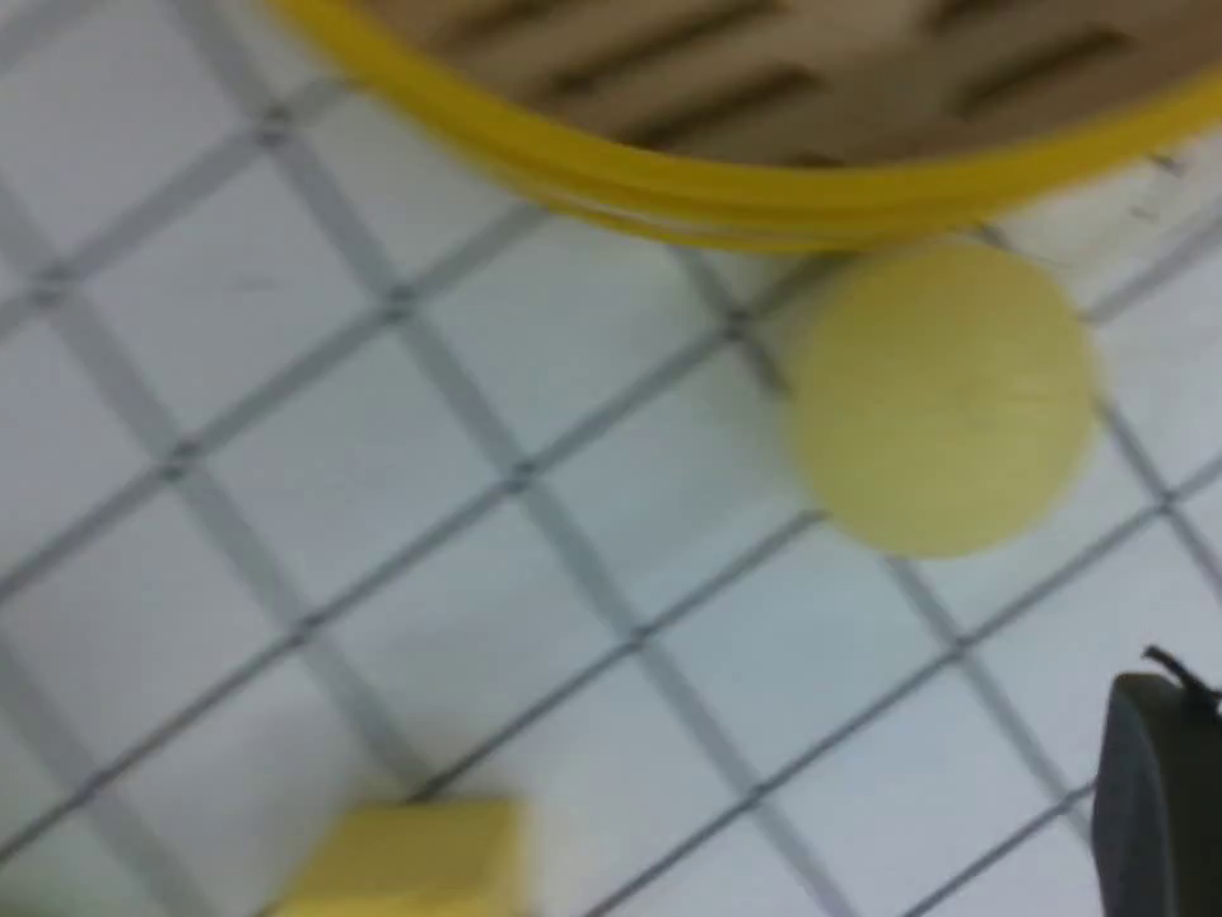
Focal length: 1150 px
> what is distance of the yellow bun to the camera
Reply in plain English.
Somewhere near 20.3 centimetres.
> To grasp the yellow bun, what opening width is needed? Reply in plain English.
That'd be about 5.4 centimetres.
